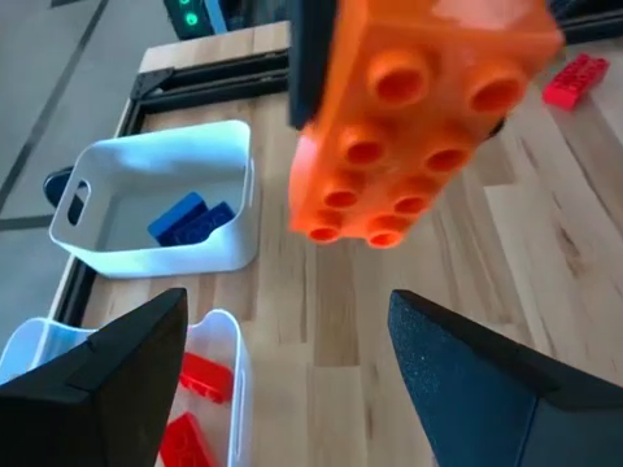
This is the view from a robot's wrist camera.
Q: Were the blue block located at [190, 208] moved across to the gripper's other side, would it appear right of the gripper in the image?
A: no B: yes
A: B: yes
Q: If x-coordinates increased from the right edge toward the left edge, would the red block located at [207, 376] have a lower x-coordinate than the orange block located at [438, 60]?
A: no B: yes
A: A: no
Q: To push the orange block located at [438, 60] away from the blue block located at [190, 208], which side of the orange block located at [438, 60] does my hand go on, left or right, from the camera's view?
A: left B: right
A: A: left
